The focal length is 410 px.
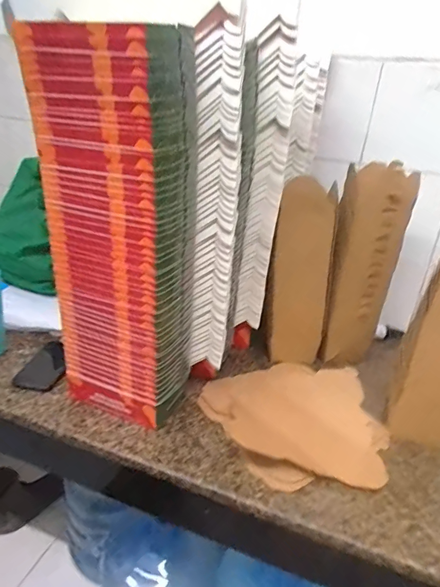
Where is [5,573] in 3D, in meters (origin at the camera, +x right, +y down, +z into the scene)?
(-0.618, 0.806, 1.166)

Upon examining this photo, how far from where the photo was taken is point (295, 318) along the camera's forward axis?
32.29 inches

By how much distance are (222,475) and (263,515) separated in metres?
0.078

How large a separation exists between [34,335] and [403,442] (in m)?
0.748

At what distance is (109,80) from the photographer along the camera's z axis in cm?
43.4

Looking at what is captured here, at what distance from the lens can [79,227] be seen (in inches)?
21.01

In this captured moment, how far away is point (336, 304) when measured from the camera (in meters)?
0.803

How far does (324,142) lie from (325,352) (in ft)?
1.552

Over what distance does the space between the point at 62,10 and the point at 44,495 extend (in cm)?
141.0

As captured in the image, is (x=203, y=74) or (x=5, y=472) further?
(x=5, y=472)

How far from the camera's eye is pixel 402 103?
34.47 inches

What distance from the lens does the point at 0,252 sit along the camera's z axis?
0.937 m

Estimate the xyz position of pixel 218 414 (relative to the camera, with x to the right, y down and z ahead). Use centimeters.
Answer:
(-0.2, 21.1, 71.0)

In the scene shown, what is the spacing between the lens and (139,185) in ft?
1.574

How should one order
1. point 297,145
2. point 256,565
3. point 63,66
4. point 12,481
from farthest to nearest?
point 12,481
point 256,565
point 297,145
point 63,66

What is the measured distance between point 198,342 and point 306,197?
1.034 ft

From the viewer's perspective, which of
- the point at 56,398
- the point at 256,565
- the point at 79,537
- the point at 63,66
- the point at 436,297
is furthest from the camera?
the point at 79,537

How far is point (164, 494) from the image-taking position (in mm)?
1068

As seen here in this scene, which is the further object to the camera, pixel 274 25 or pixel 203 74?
pixel 274 25

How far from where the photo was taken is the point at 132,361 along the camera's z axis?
0.598m

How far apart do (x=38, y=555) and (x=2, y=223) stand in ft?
3.255

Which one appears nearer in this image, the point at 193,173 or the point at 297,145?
the point at 193,173

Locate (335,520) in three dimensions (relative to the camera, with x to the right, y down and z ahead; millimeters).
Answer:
(155, 304, 542)
